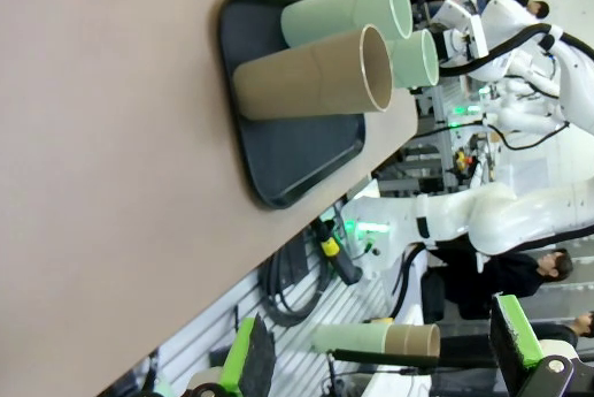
What would you say the width of the tan cup at column 339, row 74 is? Report lengths in mm. -> 70
What's the physical length of the tan cup at column 339, row 74? Report lengths in mm. -> 164
How far off is the tan cup at column 339, row 74 from whoever took this picture? Report lengths in mm. -> 374
